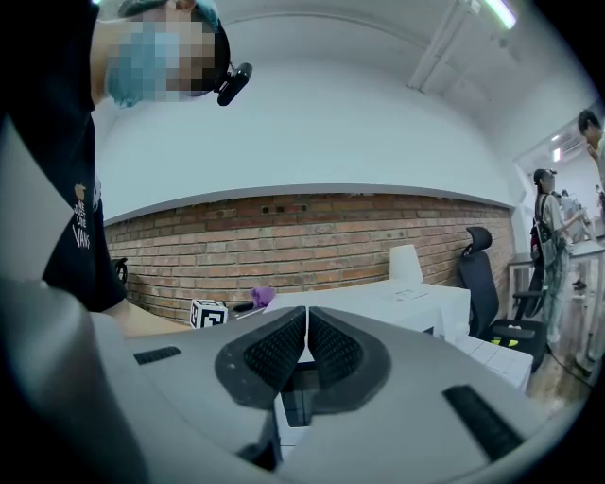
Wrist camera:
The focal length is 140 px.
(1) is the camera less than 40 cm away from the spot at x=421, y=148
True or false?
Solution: false
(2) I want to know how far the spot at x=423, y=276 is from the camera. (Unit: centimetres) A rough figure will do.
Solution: 69 cm
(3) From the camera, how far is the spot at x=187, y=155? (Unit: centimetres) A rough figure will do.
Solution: 58 cm
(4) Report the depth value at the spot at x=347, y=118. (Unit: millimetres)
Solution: 674 mm
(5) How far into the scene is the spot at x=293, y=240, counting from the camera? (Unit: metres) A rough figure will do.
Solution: 0.68 m
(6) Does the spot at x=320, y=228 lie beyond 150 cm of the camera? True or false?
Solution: false
